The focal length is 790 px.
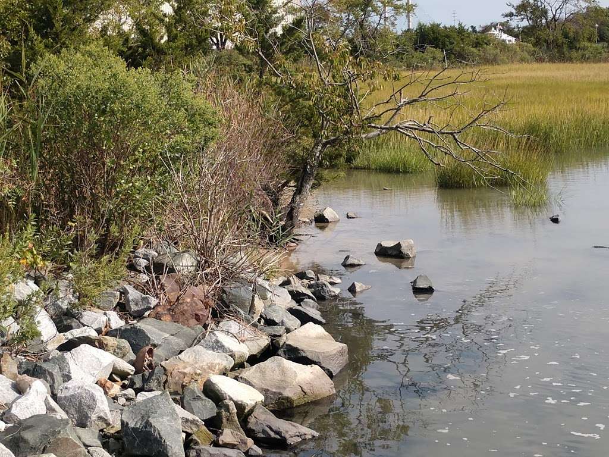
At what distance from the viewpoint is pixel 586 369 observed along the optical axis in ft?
17.9

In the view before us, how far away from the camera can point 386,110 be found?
348 inches

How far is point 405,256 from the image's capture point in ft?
29.2

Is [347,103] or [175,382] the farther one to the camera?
[347,103]

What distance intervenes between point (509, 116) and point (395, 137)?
3192mm

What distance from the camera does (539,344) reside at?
19.7 feet

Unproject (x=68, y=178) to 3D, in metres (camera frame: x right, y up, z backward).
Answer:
(-1.95, 0.42, -6.55)

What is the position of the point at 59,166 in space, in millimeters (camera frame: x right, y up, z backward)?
(-2018, 506, -6512)

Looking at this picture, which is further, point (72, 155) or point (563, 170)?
point (563, 170)

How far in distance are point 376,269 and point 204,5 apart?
6390mm

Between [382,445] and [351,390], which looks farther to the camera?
[351,390]

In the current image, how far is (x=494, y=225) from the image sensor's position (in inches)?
416

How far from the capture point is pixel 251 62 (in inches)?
523

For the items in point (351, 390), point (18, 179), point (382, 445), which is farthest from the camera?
point (18, 179)

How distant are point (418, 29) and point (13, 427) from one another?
42.5m

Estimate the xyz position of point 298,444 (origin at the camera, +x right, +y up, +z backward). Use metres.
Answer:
(-0.04, -1.24, -4.52)

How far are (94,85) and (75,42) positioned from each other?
4.27 metres

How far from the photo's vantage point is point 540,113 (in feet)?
61.7

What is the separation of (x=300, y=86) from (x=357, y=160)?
7.37m

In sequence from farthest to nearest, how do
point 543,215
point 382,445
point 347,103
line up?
point 543,215 > point 347,103 > point 382,445

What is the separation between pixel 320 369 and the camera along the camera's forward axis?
5.32 m

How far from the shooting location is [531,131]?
17.5 m

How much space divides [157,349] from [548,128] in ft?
47.0
